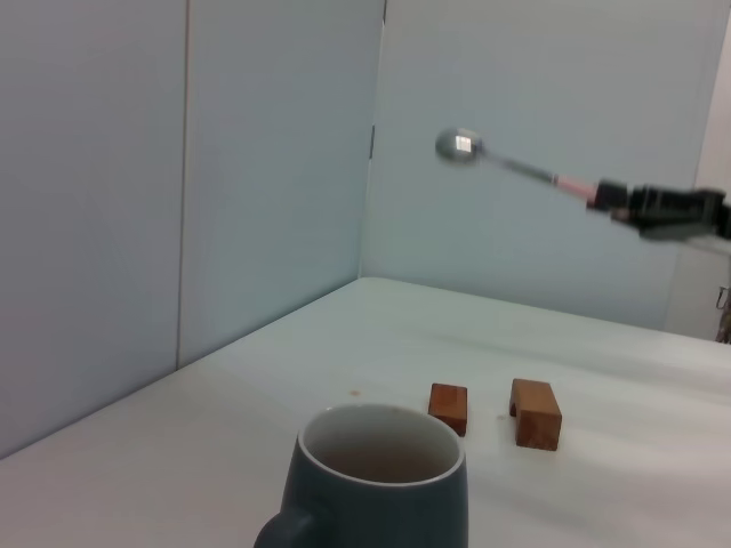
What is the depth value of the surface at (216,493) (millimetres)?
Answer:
427 mm
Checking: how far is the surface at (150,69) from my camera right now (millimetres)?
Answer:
499 mm
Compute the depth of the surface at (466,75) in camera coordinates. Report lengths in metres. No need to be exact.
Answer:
0.86 m
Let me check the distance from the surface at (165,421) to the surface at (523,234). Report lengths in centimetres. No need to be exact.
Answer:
54 cm
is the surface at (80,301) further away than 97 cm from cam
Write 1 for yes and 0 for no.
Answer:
0
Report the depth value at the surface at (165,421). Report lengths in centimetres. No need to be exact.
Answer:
51 cm
